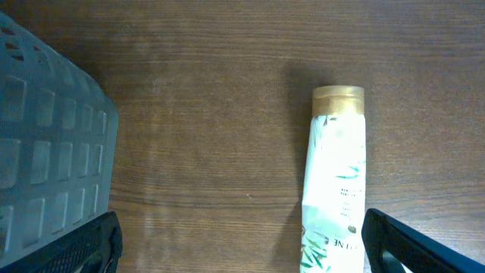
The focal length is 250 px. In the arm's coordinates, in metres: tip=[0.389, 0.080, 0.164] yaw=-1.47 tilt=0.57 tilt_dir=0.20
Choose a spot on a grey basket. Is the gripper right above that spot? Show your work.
Grey basket: at (59, 114)
Going straight down, the gripper lands at: (252, 185)
Offset right in the image ~ -0.131 m
Offset up in the image ~ 0.056 m
Image right, in the arm's axes = (cos(yaw), sin(yaw)) = (cos(-1.47), sin(-1.47)) = (0.101, -0.995)
Image up, in the arm's axes = (-sin(yaw), cos(yaw)) = (0.995, 0.101)
Move = offset right * image right + offset up * image up = -0.131 * (0.101, -0.995) + 0.056 * (0.995, 0.101) = (0.042, 0.136) m
Target = tip + move = (0.389, 0.080) + (0.042, 0.136) = (0.431, 0.216) m
Length of the move = sqrt(0.042**2 + 0.136**2) = 0.142 m
Lined up (within 0.02 m)? 0.142 >= 0.02, so no
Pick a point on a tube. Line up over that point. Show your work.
Tube: at (334, 188)
Going straight down, the gripper lands at: (252, 185)
Offset right in the image ~ 0.080 m
Offset up in the image ~ 0.000 m
Image right, in the arm's axes = (cos(yaw), sin(yaw)) = (cos(-1.47), sin(-1.47)) = (0.101, -0.995)
Image up, in the arm's axes = (-sin(yaw), cos(yaw)) = (0.995, 0.101)
Move = offset right * image right + offset up * image up = 0.080 * (0.101, -0.995) + 0.000 * (0.995, 0.101) = (0.008, -0.080) m
Target = tip + move = (0.389, 0.080) + (0.008, -0.080) = (0.397, 0.000) m
Length of the move = sqrt(0.008**2 + (-0.080)**2) = 0.080 m
Lined up to begin with (within 0.02 m)? 0.080 >= 0.02, so no
